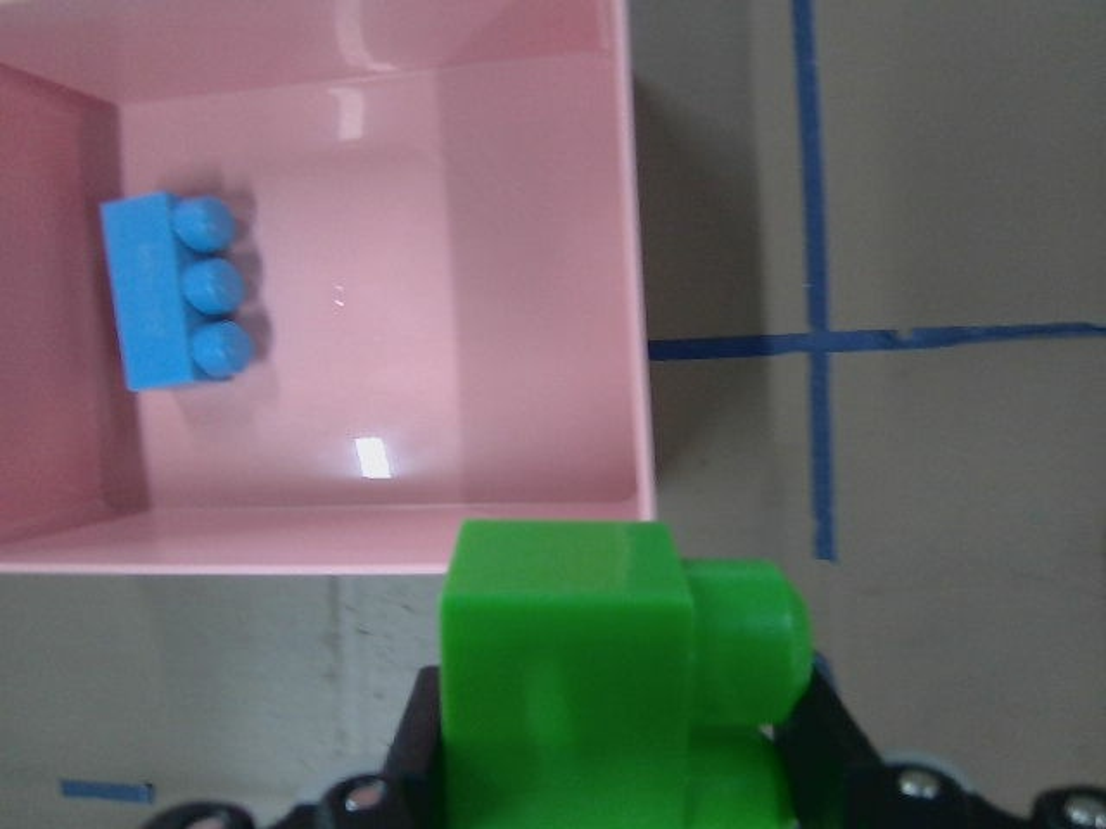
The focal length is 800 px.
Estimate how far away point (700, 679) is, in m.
0.135
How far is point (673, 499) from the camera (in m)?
0.388
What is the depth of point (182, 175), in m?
0.407
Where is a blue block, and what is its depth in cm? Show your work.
Position in the image: (175, 292)
Edges: (161, 192), (192, 383)
Apparent size = √((192 − 161)² + (383 − 192)²) = 193 px
Real size ≈ 9.0 cm
Distance from the camera = focal length × real size / apparent size = 800 × 9.0 / 193 = 37.3 cm
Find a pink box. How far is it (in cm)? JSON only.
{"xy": [420, 159], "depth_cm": 39.1}
